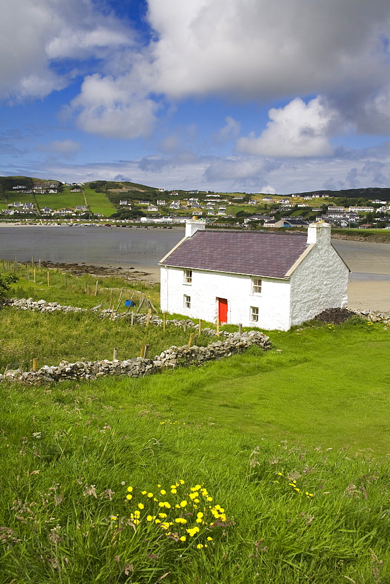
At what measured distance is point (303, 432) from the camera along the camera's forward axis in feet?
37.0

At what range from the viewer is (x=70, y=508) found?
4.77m

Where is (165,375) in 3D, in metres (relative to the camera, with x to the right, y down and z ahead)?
(-1.14, 3.20, 16.05)

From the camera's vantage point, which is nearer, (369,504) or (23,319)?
(369,504)

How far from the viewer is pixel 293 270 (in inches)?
948

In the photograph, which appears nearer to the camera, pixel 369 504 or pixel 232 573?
pixel 232 573

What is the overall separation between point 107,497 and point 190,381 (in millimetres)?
10528

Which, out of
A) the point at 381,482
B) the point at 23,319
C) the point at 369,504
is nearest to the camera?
the point at 369,504

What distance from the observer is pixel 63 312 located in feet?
90.0

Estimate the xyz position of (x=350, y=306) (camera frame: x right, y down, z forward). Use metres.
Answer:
(13.73, 1.32, 36.91)

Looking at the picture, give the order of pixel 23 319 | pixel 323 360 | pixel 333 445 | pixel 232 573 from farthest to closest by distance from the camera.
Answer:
pixel 23 319, pixel 323 360, pixel 333 445, pixel 232 573

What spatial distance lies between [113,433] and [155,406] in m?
5.68

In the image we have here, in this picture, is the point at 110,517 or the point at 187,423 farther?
the point at 187,423

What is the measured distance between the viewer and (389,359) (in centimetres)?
1912

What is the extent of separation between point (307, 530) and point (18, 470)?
3607 mm

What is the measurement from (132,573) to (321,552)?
211cm

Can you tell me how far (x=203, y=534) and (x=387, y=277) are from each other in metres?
60.5

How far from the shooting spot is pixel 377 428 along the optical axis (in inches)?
459

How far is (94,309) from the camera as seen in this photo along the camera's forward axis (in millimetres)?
28688

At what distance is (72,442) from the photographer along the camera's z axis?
6.33 m

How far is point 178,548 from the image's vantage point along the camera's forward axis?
454 cm

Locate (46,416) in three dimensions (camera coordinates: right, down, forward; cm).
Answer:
(-271, 228, 761)

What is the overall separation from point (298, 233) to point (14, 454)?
81.5 ft
